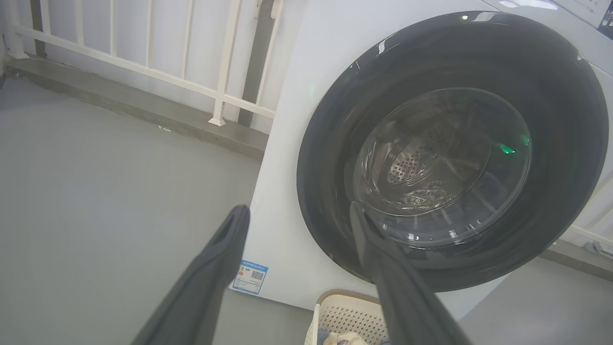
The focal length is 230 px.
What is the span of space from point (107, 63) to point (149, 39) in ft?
1.09

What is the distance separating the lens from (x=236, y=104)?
1.13 meters

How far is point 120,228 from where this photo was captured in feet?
2.05

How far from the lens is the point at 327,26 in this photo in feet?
1.02

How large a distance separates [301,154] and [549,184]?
414mm

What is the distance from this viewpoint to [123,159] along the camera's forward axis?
0.87 m

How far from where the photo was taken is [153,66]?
1.09 m

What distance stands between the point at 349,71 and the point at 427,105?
148 mm

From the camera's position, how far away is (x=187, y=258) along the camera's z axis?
619 mm

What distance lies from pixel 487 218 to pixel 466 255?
81 millimetres

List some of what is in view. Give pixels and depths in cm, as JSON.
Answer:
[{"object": "green glint", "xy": [505, 149], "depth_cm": 39.2}, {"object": "railing", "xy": [144, 67], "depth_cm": 107.5}]

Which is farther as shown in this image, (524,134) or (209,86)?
(209,86)

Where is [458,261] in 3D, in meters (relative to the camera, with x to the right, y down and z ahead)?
(0.296, 0.151, 0.456)

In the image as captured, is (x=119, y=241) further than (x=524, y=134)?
Yes

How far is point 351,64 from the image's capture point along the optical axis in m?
0.33

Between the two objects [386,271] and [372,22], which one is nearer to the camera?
[386,271]

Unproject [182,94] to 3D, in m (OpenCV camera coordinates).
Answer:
(-0.653, -0.474, 1.204)

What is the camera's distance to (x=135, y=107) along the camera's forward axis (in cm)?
109.2
